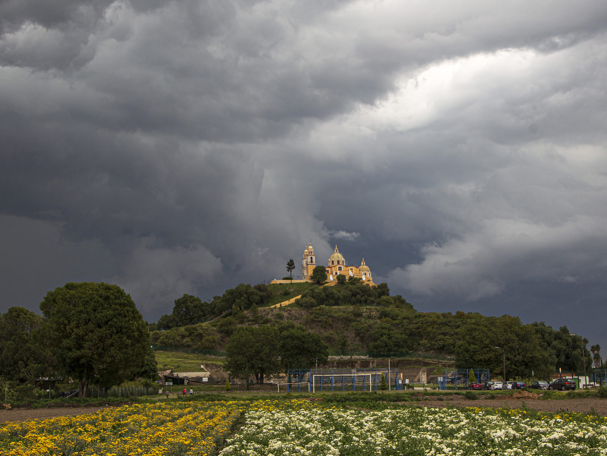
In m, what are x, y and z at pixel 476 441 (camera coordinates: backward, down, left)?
(-14.49, 6.09, -4.94)

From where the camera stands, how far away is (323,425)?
64.8ft

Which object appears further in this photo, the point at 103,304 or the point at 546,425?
the point at 103,304

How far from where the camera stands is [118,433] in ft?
59.4

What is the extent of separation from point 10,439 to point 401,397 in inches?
1437

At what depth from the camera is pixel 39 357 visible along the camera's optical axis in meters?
65.0

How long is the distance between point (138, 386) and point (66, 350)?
20934 millimetres

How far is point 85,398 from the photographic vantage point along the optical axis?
46403 millimetres

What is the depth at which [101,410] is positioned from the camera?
31.1 metres

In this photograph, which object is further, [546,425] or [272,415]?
[272,415]

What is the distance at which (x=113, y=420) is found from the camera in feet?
74.4

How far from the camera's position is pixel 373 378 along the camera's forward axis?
69.1 meters

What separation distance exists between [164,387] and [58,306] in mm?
27956

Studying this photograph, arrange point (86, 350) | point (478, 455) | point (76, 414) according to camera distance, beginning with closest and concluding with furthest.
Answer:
1. point (478, 455)
2. point (76, 414)
3. point (86, 350)

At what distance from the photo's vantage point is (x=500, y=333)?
3110 inches

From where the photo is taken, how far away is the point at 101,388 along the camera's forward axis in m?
54.5

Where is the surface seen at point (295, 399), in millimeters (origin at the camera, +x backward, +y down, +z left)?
(-40868, 13736, 621)

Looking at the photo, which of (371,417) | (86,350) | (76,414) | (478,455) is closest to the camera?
(478,455)

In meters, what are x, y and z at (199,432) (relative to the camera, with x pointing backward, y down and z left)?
(-16.01, 6.39, 3.26)

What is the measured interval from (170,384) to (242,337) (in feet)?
41.6

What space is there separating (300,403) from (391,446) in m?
20.6

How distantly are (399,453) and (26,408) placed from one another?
125ft

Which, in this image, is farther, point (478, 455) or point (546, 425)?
point (546, 425)
